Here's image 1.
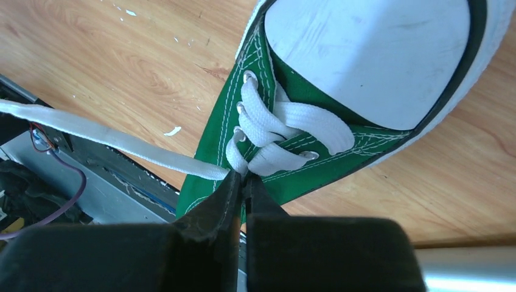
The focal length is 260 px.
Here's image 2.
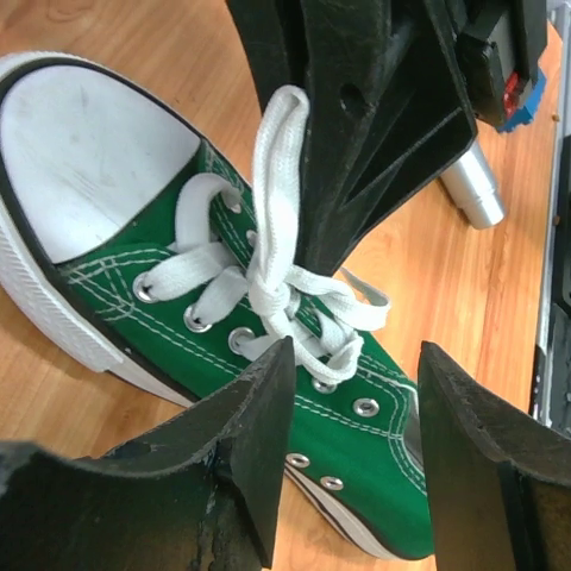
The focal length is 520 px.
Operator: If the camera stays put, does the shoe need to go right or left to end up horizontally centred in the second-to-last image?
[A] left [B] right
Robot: [A] left
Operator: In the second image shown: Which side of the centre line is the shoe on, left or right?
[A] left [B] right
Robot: [A] left
